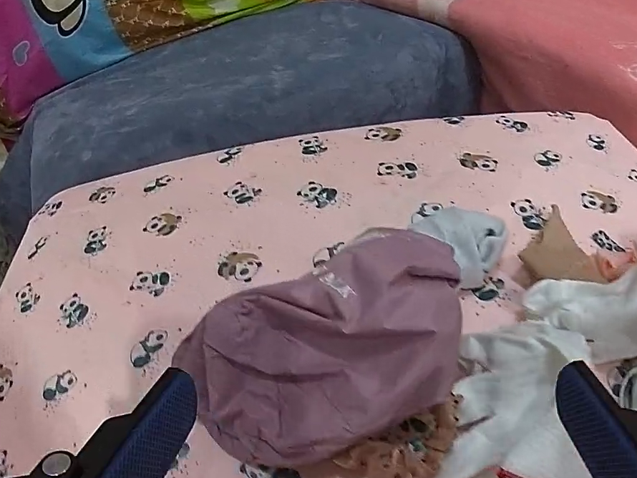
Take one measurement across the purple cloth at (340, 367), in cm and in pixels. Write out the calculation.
Real size ≈ 7.3 cm
Edges: (299, 278), (371, 434)
Size in the image = √((371 - 299)² + (434 - 278)²) = 172 px
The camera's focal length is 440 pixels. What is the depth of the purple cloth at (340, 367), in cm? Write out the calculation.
Distance = focal length · real size / size in the image = 440 · 7.3 / 172 = 18.7 cm
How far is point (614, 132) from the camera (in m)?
0.44
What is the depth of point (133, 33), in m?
0.66
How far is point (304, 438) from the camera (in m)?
0.17
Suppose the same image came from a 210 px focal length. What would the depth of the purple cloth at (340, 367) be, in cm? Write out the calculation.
Distance = focal length · real size / size in the image = 210 · 7.3 / 172 = 8.9 cm
